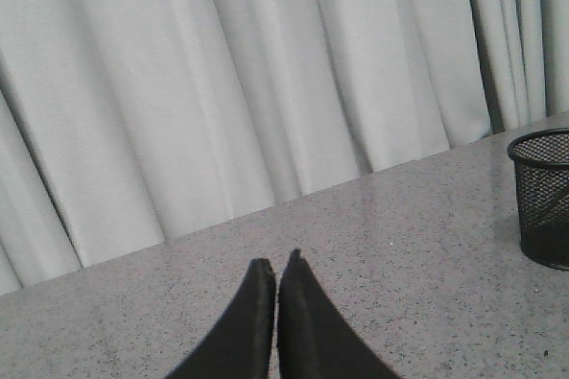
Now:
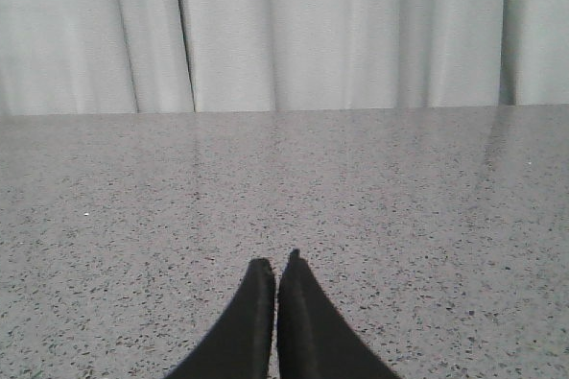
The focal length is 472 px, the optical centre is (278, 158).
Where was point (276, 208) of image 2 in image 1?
hidden
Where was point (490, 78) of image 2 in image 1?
[347, 156]
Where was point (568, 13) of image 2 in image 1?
[390, 90]
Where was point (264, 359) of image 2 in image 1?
on the gripper
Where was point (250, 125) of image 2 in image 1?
[142, 268]
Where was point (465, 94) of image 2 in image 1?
[331, 175]
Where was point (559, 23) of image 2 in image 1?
[386, 99]
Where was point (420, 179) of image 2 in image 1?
hidden
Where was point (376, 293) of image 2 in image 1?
out of view
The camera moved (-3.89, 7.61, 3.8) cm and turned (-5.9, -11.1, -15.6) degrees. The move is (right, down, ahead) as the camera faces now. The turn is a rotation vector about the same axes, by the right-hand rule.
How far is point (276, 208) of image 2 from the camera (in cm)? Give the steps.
In image 1: hidden, so can't triangulate
Estimated depth ≈ 35.8 cm
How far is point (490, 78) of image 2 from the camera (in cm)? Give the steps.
In image 1: (347, 156)
Lens distortion: small
Corrected for the turn = (347, 156) rotated by (5.9, 11.1, 15.6) degrees = (448, 139)
Disparity in y = 139 − 78 = 61 px
Pixels from centre = 139 − 158 = -19 px
Depth = (focal length × move down − pixels from centre × move ahead) ÷ disparity = (472 × 7.61 − (-19) × 3.8) ÷ 61 = (3591.92 − (-72.2)) ÷ 61 = 3664.12 ÷ 61 = 60.1 cm
